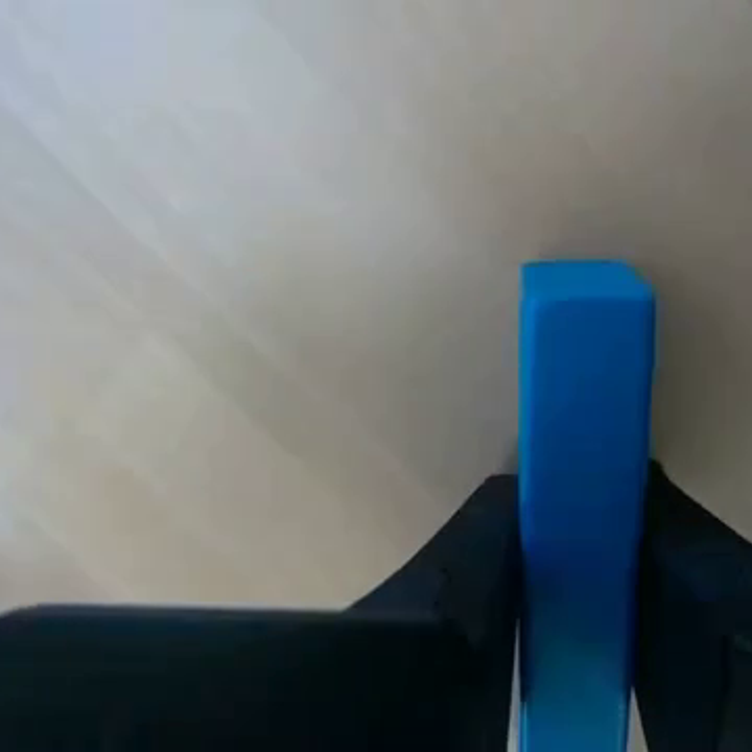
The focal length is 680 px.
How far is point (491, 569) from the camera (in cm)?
7.0
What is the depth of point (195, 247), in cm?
10.4
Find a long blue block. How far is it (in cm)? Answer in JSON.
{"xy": [588, 377], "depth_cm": 7.0}
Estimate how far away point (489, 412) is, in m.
0.11
